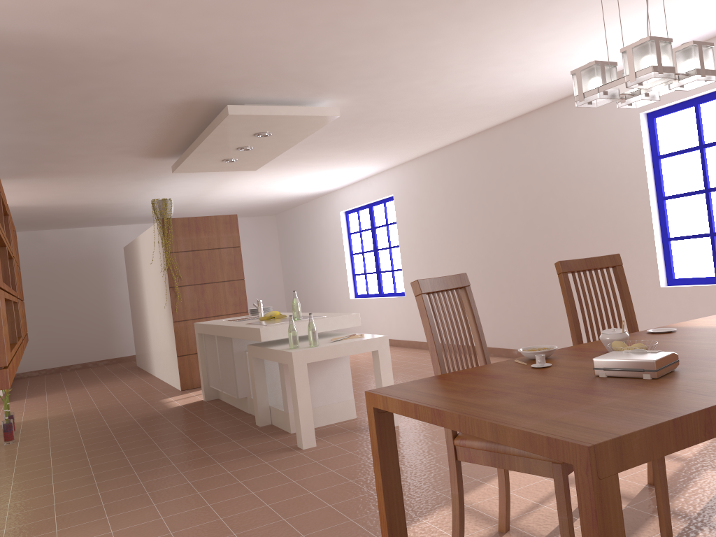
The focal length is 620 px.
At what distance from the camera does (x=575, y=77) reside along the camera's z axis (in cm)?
206

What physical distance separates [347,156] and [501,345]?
9.24 feet

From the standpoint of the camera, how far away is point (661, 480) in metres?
2.26

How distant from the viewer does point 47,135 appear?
16.3 ft

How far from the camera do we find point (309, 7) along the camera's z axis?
3.19m

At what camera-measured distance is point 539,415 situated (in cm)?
142

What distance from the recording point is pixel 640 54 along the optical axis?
72.6 inches

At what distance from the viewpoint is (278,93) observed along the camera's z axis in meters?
4.57

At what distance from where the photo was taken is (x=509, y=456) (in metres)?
2.07

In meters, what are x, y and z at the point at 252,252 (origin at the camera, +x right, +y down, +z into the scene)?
(-2.14, -0.32, 12.52)

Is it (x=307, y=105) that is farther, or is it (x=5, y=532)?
(x=307, y=105)

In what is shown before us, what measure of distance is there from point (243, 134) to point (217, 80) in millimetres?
1006

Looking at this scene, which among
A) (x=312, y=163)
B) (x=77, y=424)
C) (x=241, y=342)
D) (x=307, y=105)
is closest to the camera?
(x=307, y=105)

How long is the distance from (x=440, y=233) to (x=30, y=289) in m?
7.33

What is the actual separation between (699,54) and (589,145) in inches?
150

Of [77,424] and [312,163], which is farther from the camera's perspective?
[312,163]

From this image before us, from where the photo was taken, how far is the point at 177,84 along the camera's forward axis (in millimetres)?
4118

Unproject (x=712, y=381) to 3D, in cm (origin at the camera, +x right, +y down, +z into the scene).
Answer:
(89, 28, 155)

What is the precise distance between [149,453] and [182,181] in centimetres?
409

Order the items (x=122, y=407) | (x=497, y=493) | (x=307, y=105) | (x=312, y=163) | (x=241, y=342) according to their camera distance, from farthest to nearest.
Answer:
(x=312, y=163), (x=122, y=407), (x=241, y=342), (x=307, y=105), (x=497, y=493)

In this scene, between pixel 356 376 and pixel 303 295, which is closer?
pixel 356 376

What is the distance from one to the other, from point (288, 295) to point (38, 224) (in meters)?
4.73

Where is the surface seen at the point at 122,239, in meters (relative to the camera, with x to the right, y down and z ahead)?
(-4.34, -0.53, 11.40)
